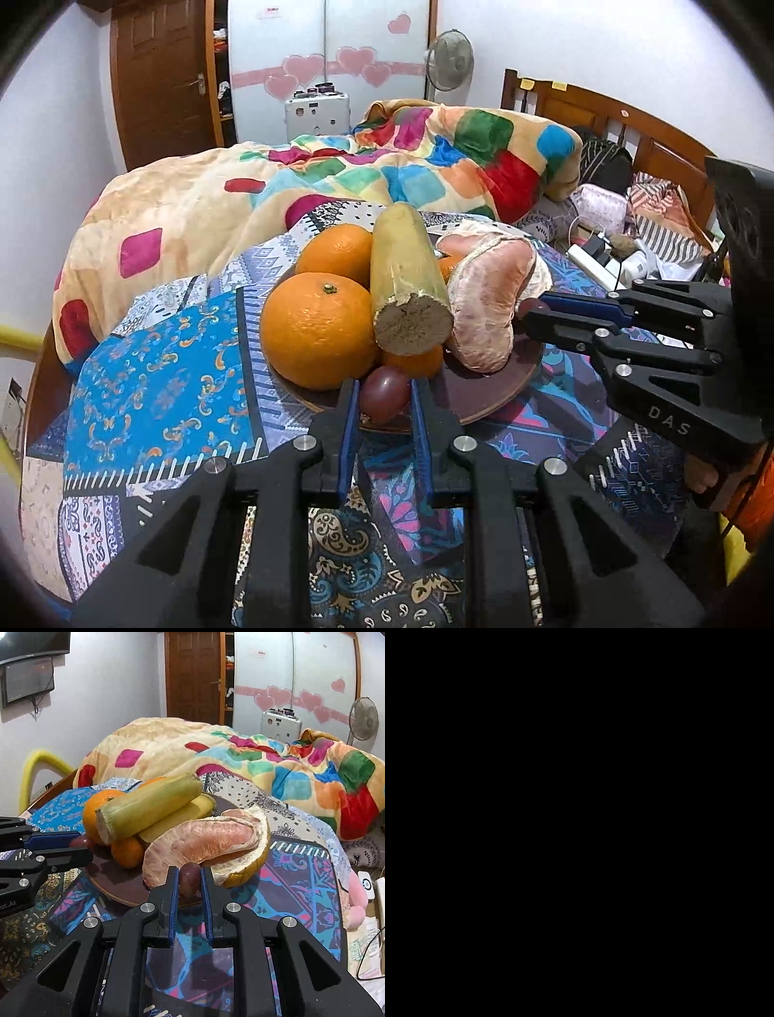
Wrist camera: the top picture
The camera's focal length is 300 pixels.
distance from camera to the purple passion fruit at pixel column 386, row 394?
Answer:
0.116 m
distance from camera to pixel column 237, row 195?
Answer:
0.443 m
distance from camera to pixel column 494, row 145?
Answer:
0.577 m
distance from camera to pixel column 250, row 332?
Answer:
0.203 m
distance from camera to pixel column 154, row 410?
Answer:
0.149 m
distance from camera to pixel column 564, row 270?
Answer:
0.261 m
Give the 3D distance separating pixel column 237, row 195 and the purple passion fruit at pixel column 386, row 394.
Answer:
0.482 m
